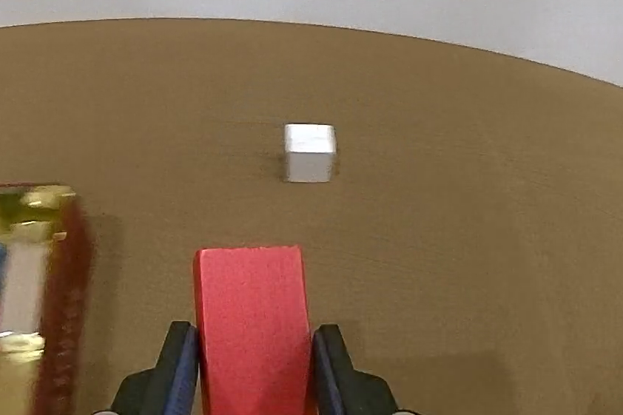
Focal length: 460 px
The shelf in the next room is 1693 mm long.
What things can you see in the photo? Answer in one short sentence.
There is a red block, a small white cube, part of a red and gold box, and two dark gripper fingers on a brown surface.

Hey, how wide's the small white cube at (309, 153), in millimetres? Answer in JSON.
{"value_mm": 34}

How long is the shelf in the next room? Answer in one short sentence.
The shelf in the next room is 1693 mm long.

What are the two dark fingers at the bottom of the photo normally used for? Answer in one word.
Gripping

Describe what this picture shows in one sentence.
A gripper holds a red block over a brown surface with a curved edge, with a small white cube beyond it and part of a red and gold box on the left.

